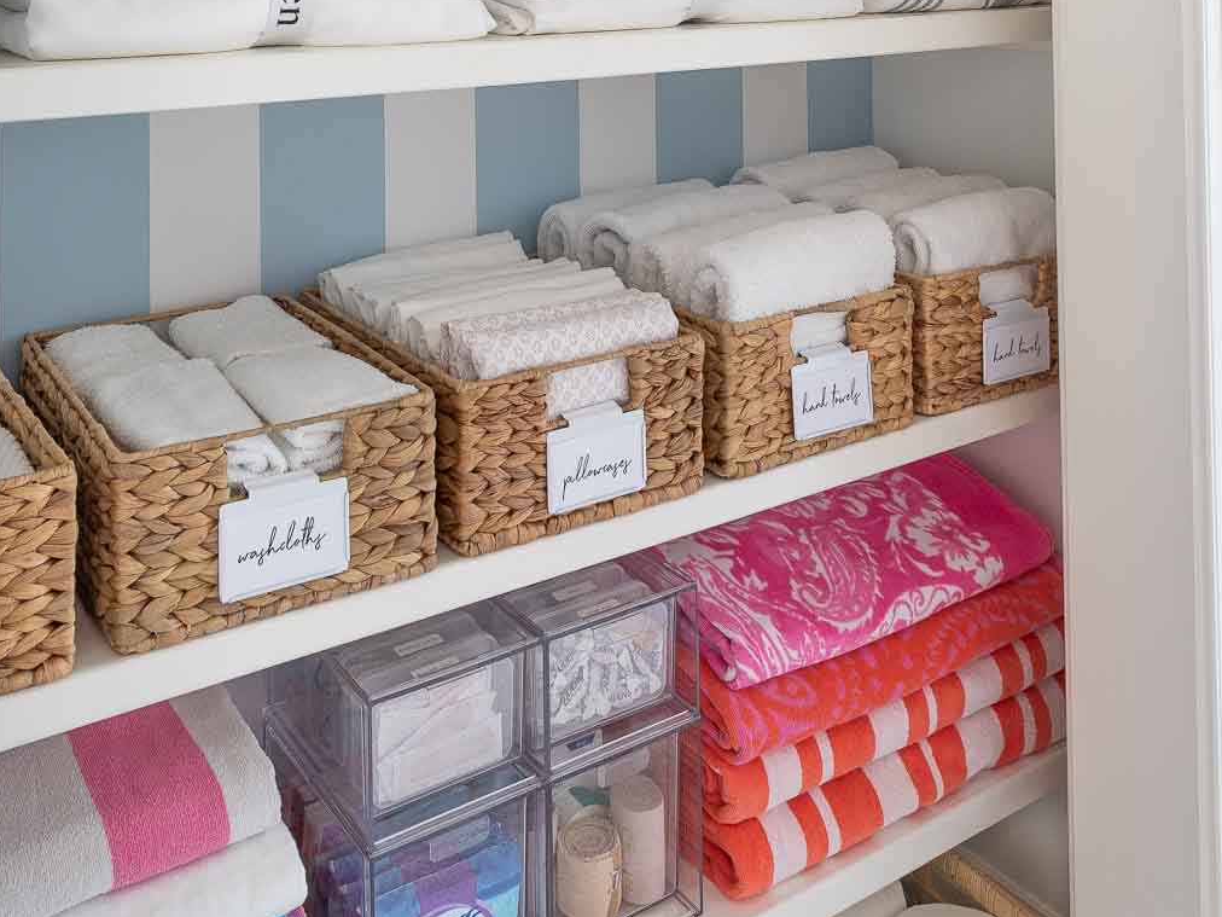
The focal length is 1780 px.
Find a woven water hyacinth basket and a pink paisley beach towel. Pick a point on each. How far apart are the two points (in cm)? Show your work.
Woven water hyacinth basket: at (192, 491), depth ≈ 104.4 cm
Pink paisley beach towel: at (854, 567), depth ≈ 148.9 cm
Gap across the image ≈ 48.9 cm
Depth gap = 148.9 − 104.4 = 44.5 cm
Total distance = √(gap across the image² + depth gap²) = √(48.9² + 44.5²) = 66.1 cm
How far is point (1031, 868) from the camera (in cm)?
164.2
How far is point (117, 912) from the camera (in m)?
1.08
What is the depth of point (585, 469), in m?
1.20
